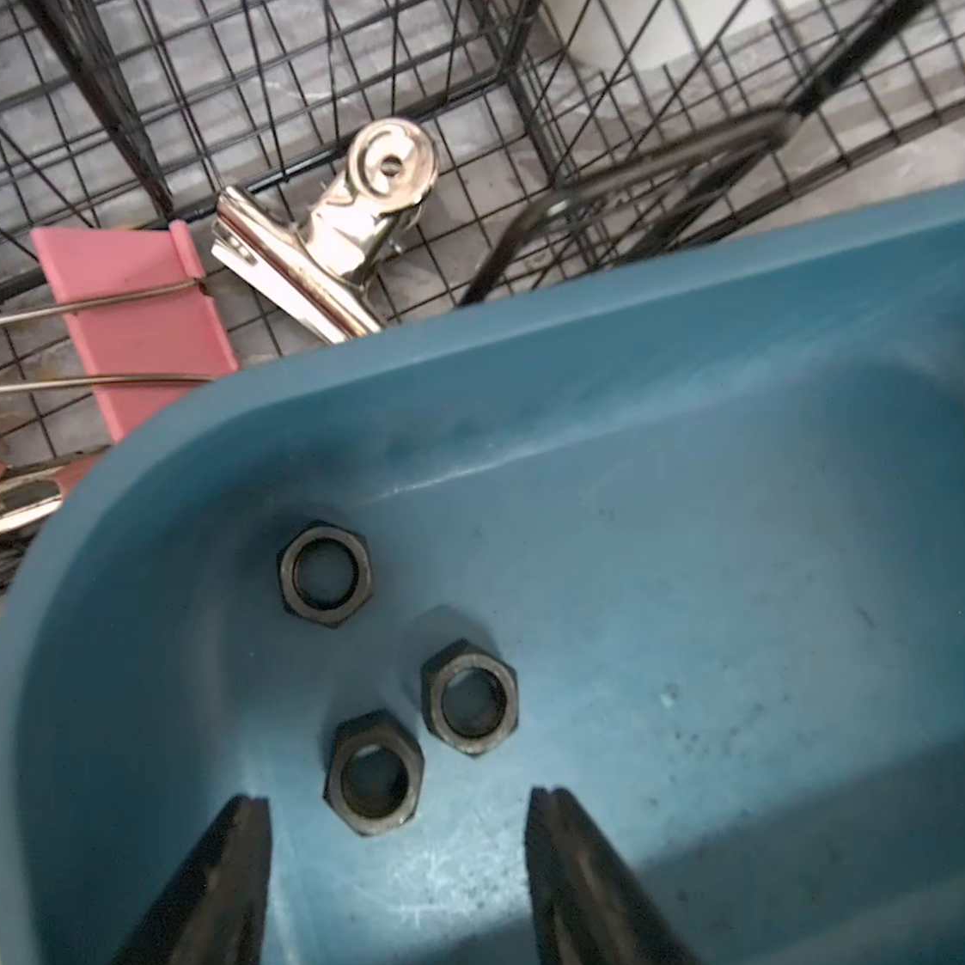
(1) Is a small leftward camera yaw a good way to centre the small black hexagonal nut located at (324, 613)?
Solution: yes
(2) Suppose a robot must pull the silver clip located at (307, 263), not push it, so it lines up with the image centre. Which side of the silver clip should the gripper hold, right or left?
Solution: right
